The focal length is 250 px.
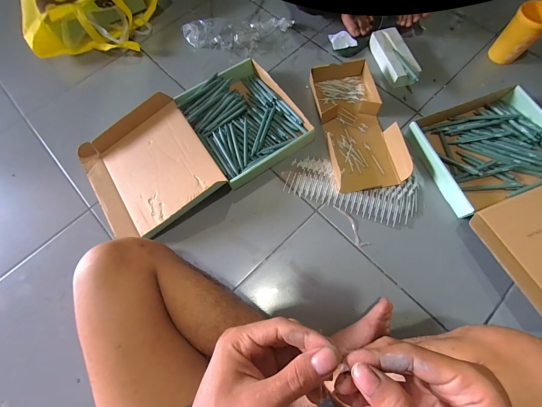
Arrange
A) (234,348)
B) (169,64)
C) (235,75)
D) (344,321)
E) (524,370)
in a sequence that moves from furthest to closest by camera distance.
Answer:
(169,64), (235,75), (344,321), (524,370), (234,348)

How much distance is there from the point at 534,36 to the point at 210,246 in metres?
0.961

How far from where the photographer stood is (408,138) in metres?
0.651

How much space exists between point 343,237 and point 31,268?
0.749 m

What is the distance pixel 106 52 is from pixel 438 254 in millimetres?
1128

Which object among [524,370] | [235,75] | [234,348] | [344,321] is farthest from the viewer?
[235,75]

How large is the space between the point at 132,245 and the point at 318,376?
1.136ft

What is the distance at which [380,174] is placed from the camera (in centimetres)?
63.0

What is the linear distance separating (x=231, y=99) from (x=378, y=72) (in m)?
0.442

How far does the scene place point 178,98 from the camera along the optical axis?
67.3cm

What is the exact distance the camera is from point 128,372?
1.133 ft

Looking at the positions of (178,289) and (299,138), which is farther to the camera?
(299,138)

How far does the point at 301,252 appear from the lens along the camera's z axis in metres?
0.581

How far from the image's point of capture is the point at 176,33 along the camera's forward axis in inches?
36.37

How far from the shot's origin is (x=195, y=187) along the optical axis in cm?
60.2

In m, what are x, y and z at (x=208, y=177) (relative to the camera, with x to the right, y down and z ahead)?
(-0.150, -0.062, 0.603)

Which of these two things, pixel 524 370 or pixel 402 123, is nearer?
pixel 524 370

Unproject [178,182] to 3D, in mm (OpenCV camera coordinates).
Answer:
(-224, -49, 611)

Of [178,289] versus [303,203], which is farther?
[303,203]

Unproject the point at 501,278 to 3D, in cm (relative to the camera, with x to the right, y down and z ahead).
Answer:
(48.8, 15.9, 53.6)

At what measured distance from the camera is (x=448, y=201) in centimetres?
59.3

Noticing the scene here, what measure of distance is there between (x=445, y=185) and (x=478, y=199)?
10.6 centimetres

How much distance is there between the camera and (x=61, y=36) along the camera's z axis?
2.579ft
